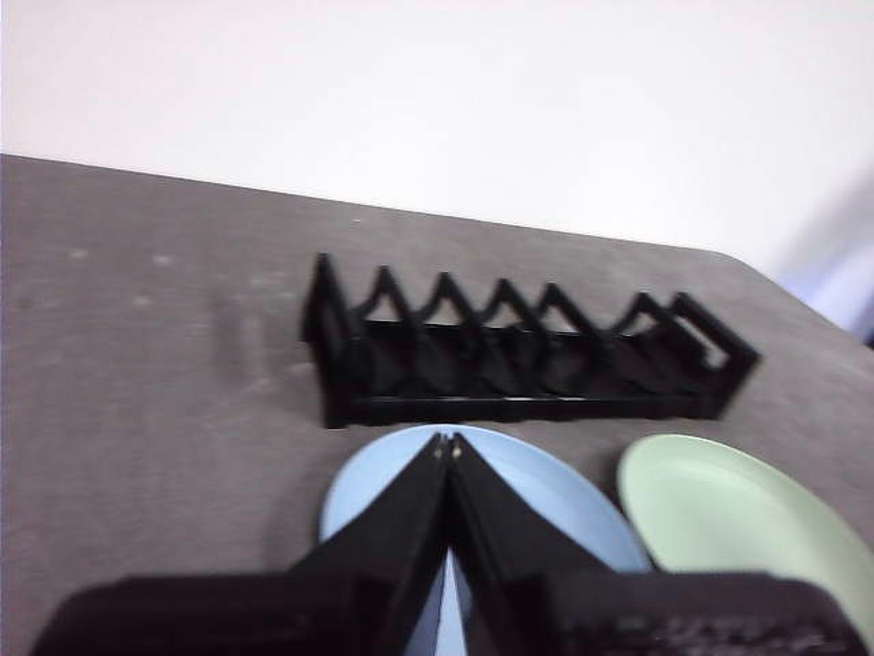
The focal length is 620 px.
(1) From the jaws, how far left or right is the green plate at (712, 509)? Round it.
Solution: Right 21 centimeters.
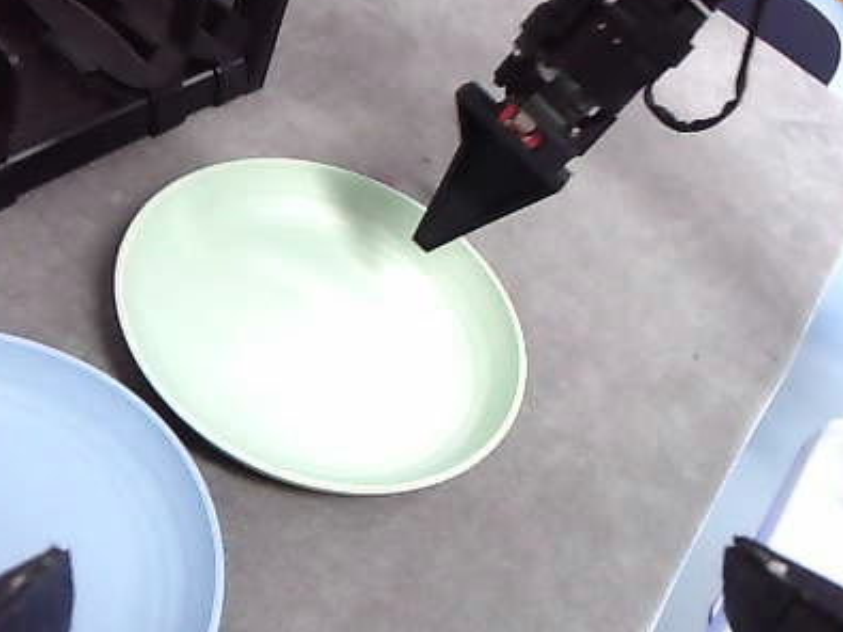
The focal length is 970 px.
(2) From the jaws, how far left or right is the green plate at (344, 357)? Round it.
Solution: Left 3 centimeters.
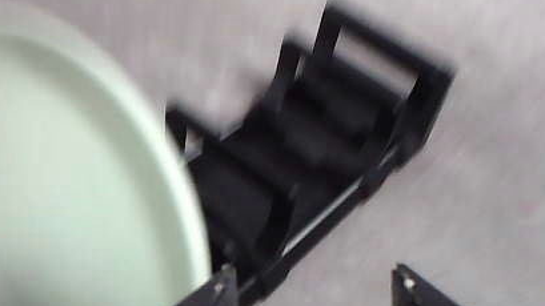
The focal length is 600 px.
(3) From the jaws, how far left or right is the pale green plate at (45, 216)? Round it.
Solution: Left 13 centimeters.
